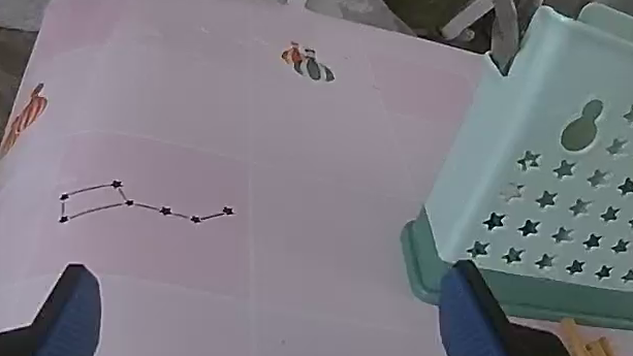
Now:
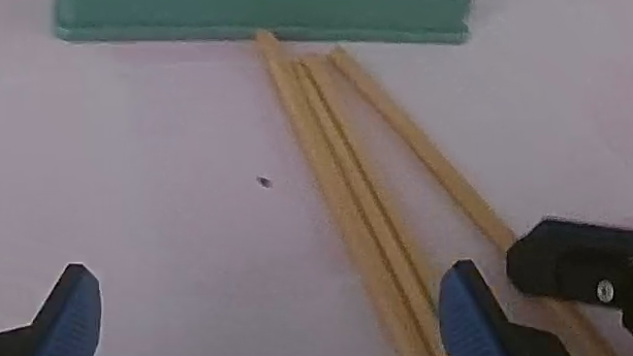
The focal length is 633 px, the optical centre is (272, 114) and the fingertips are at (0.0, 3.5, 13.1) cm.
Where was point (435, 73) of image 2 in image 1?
out of view
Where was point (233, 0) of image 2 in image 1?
[553, 290]
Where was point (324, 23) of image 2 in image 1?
[602, 313]
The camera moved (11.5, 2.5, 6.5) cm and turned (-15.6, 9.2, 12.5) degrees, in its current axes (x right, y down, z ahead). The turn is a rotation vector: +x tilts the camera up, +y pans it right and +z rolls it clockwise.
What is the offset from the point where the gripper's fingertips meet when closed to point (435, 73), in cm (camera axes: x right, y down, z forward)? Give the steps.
In image 1: out of view, so can't triangulate
Estimated depth: about 27.3 cm
Right of the camera: about 7.2 cm
Down from the camera: about -1.8 cm
Offset = (right, down, depth) - fingertips = (7.2, -1.8, 27.3) - (0.0, 3.5, 13.1) = (7.2, -5.3, 14.2) cm
If I closed now, would that point be between the fingertips? no
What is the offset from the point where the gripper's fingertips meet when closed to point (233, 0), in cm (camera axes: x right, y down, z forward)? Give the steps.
In image 1: (553, 290)
Lens distortion: too large to triangulate
Estimated depth: about 25.2 cm
Right of the camera = (x - centre x) * depth / focal length = (233 - 272) * 25.2 / 633 = -1.6 cm
Down from the camera = (y - centre y) * depth / focal length = (0 - 114) * 25.2 / 633 = -4.5 cm
Offset = (right, down, depth) - fingertips = (-1.6, -4.5, 25.2) - (0.0, 3.5, 13.1) = (-1.6, -8.0, 12.1) cm
If I closed now, would that point be between the fingertips? no
